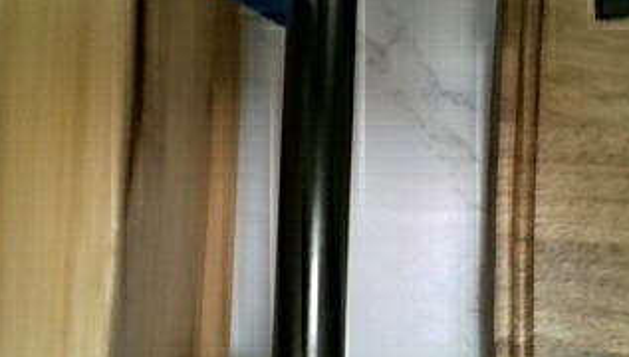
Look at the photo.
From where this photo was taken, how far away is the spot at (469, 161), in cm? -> 25.8 cm
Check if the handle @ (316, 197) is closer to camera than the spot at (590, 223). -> Yes
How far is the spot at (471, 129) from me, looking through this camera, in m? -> 0.259 m
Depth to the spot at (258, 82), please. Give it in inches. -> 10.4 in
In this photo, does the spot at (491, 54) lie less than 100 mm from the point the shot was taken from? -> No
